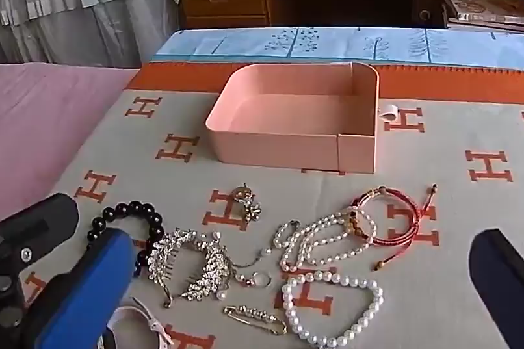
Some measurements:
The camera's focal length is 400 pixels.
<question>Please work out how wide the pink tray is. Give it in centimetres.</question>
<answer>Looks like 18.4 centimetres.</answer>
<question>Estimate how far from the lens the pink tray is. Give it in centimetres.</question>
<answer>47.7 centimetres or so.</answer>
